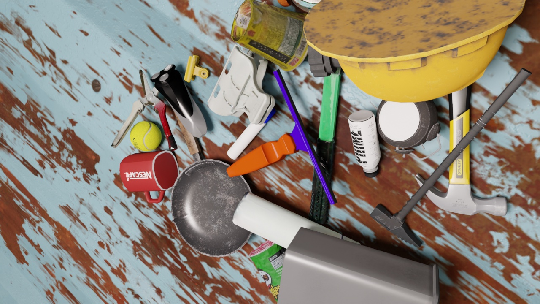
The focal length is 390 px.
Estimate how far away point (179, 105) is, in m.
0.744
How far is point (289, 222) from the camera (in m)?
0.672
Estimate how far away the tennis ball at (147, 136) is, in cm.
84.3
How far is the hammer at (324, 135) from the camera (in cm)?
68.1
